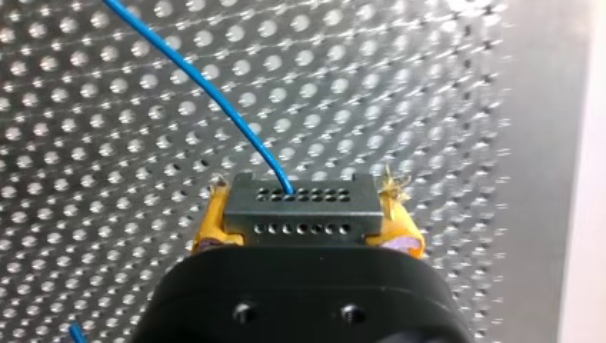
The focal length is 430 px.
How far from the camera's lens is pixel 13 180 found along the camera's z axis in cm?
30.5

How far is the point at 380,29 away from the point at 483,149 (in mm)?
114

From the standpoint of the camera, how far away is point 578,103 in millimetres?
296

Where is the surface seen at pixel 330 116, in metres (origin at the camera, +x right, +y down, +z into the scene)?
(0.018, -0.045, 0.288)

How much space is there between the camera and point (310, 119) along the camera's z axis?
28.7 cm

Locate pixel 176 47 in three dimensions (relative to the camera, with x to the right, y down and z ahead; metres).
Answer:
(-0.080, -0.084, 0.268)

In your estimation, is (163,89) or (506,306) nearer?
(163,89)

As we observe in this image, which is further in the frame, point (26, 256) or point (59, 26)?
point (26, 256)

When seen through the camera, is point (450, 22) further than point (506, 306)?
No

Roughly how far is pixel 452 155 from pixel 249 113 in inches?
5.73

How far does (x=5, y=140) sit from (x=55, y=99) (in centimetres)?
5.0

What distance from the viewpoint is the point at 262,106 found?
0.931 feet

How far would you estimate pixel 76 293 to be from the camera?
0.337m

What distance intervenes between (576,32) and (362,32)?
140mm

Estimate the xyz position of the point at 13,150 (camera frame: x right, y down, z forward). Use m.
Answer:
(-0.200, -0.022, 0.296)

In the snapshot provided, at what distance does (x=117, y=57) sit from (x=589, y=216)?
0.360m

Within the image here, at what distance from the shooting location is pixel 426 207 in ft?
1.087

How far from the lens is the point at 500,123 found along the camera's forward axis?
0.986ft

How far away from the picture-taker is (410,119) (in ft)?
0.954

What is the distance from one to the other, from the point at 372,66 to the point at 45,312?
314 millimetres

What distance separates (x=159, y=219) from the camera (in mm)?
314
